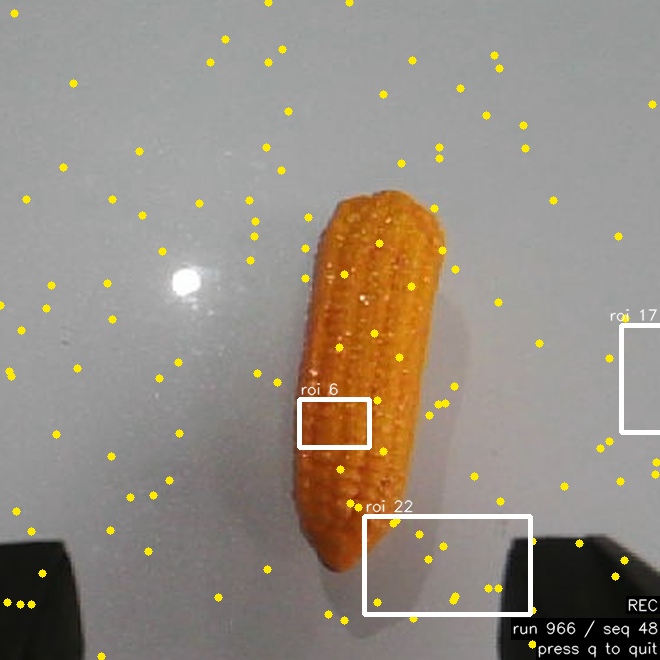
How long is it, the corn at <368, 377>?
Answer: 135 mm
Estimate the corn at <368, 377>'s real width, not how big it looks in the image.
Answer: 42 mm
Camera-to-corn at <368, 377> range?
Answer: 289 mm
